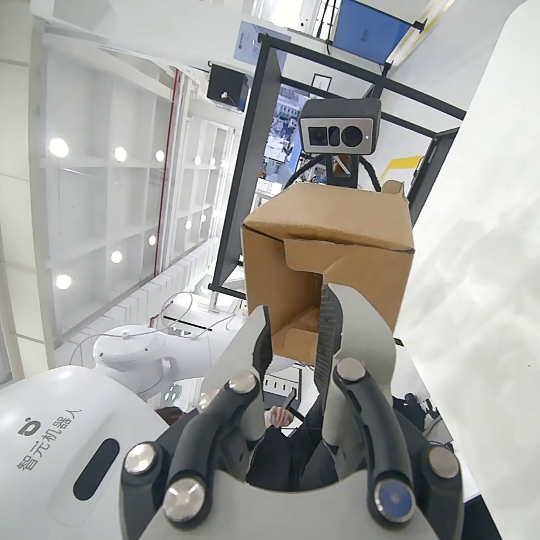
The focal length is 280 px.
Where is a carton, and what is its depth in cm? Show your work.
Position in the image: (314, 235)
Edge pixels: (245, 278), (411, 263)
Apparent size = sqrt((411 - 245)^2 + (278 - 263)^2) = 167 px
True size ≈ 8.4 cm
Distance = focal length * true size / apparent size = 280 * 8.4 / 167 = 14.1 cm
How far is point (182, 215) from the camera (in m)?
5.166
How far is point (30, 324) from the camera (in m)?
3.231
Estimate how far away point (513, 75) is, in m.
0.387
